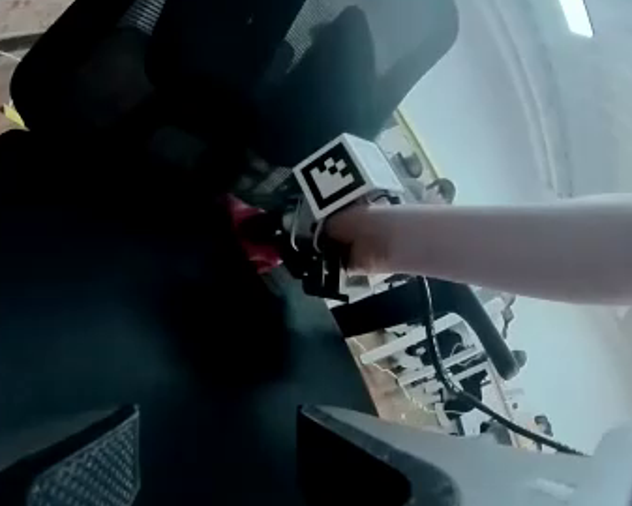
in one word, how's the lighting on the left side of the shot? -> dark
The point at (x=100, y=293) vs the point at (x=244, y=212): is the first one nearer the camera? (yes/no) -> yes
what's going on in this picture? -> a person's bare arm reaches in from the right, with a white cube bearing a black square marker at the wrist, over a dark surface in a room with white walls.
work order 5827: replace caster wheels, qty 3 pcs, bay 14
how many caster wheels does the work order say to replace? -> it says to replace 3 pcs.
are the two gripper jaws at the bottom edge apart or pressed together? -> they're apart, with a clear gap between them.
